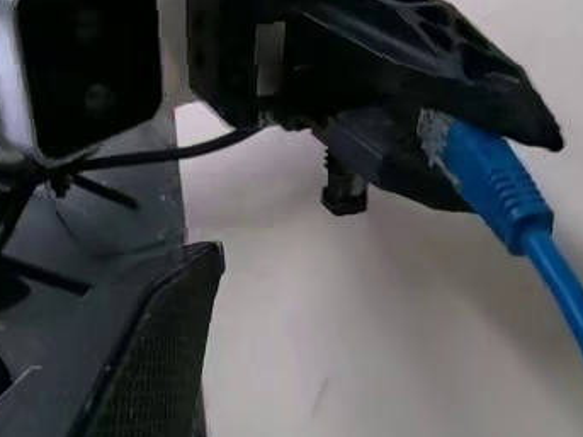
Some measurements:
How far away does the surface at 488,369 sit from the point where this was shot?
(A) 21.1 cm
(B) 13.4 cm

(A) 21.1 cm

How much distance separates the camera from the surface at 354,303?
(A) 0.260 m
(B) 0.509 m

(A) 0.260 m

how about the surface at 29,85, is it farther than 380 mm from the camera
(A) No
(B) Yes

(A) No

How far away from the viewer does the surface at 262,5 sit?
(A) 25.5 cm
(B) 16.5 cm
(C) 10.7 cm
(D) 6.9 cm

(B) 16.5 cm

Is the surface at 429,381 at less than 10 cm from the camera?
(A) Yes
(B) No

(B) No

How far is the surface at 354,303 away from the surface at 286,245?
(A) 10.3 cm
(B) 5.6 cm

(B) 5.6 cm

